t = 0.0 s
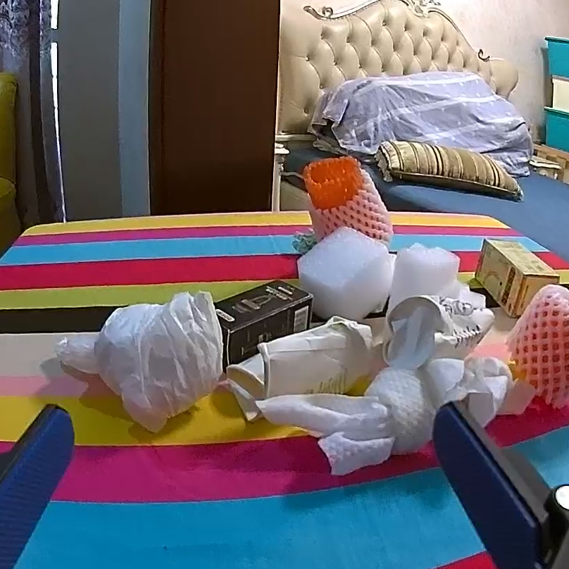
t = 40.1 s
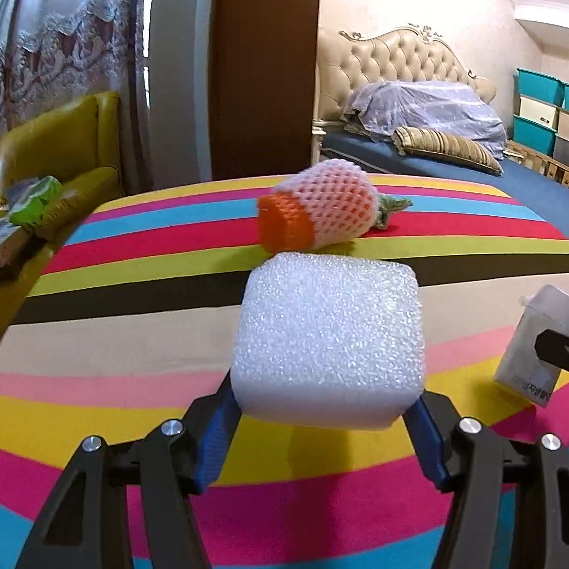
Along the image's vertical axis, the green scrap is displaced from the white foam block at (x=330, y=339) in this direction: up.
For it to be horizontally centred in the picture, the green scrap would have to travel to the left.
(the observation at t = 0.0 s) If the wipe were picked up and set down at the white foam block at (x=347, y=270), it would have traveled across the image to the right.
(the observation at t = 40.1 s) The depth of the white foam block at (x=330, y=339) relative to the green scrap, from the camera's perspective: closer.
